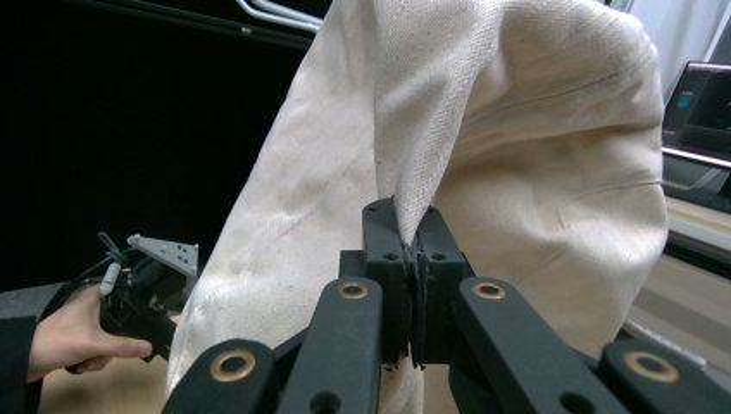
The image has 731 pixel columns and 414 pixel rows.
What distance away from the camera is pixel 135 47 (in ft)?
3.29

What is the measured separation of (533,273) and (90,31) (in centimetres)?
119.4

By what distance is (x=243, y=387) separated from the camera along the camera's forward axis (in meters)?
0.05

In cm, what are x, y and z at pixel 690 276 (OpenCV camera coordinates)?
(100.0, 21.6, 114.2)

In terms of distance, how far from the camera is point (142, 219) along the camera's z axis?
3.914 feet

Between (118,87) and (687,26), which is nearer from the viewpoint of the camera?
(118,87)

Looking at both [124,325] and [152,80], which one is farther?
[152,80]

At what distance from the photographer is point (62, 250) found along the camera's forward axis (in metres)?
1.11

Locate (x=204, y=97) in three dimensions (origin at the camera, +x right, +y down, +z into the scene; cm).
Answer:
(-49.3, -33.5, 114.6)

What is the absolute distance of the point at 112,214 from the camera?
45.03 inches

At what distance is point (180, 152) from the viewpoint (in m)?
1.17

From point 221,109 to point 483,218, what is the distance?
1.18 m

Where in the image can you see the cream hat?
(481, 147)

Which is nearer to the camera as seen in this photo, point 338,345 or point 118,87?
point 338,345

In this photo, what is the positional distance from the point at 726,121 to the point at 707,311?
0.70m

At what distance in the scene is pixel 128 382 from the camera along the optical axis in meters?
0.42

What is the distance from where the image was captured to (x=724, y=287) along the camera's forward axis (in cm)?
108.7

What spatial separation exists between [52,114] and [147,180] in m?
0.28
